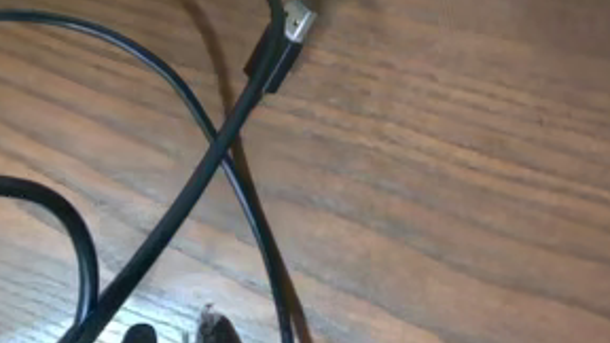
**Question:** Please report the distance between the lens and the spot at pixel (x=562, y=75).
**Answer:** about 255 millimeters

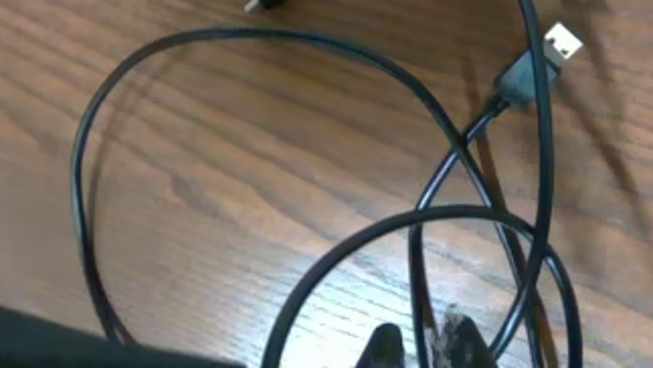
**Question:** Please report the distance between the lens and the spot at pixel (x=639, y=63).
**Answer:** about 231 millimeters

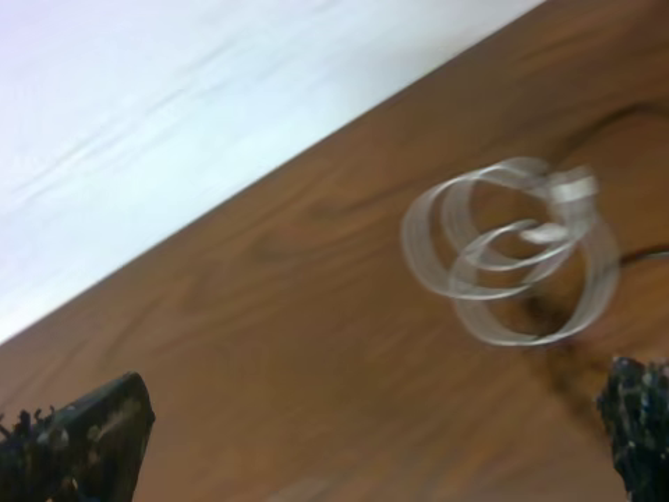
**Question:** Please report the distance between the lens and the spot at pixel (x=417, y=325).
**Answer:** about 383 millimeters

